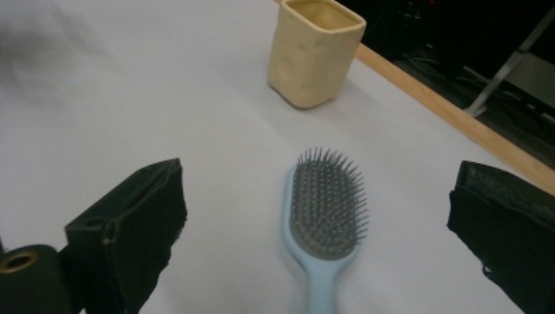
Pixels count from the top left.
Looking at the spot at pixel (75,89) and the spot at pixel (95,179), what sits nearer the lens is the spot at pixel (95,179).
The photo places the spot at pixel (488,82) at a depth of 171.7 cm.
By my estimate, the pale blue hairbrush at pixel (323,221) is 26.1 cm from the camera.
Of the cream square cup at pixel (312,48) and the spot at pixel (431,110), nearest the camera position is the cream square cup at pixel (312,48).
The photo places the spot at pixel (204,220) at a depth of 27.2 cm.
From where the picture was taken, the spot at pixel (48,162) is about 28.1 cm away.
